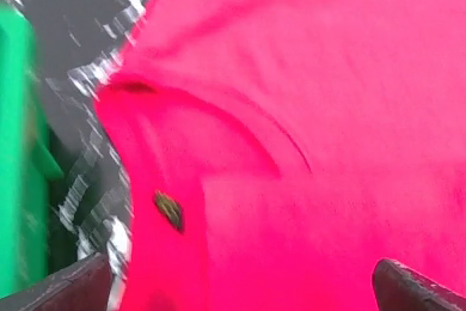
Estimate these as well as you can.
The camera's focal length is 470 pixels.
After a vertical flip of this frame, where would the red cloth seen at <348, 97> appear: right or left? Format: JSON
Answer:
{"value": "right"}
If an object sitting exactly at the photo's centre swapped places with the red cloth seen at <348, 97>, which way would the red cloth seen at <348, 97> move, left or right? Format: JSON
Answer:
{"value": "left"}
